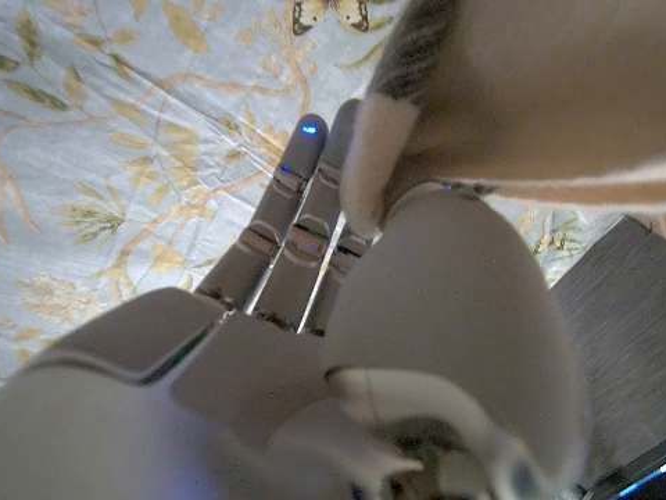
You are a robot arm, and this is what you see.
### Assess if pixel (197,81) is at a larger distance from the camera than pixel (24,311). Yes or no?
No.

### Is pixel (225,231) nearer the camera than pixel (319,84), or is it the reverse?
Pretty sure it's pixel (319,84).

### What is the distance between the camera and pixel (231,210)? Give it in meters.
Its depth is about 0.399 m.

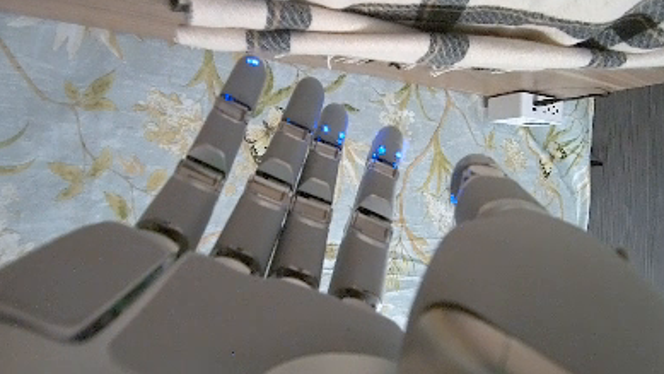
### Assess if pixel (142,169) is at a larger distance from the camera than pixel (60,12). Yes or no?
Yes.

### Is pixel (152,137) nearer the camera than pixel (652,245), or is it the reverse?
Pretty sure it's pixel (152,137).

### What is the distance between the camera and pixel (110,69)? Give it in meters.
Its depth is about 0.424 m.

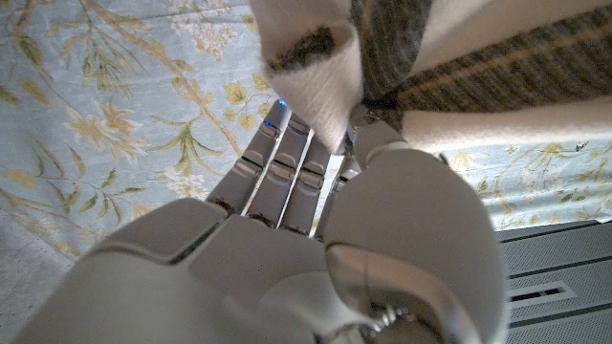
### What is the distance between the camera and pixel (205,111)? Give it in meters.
Its depth is about 0.340 m.

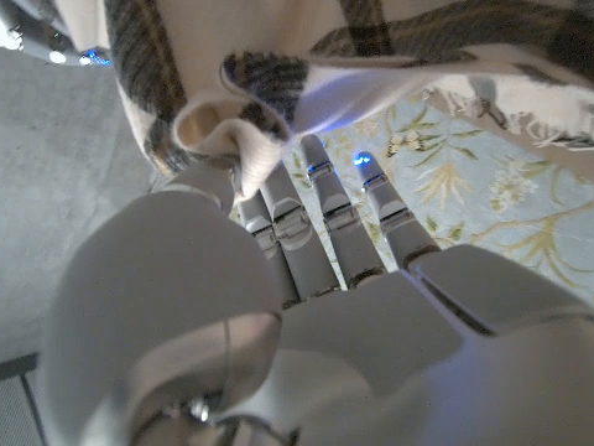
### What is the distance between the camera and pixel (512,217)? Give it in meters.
Its depth is about 0.555 m.

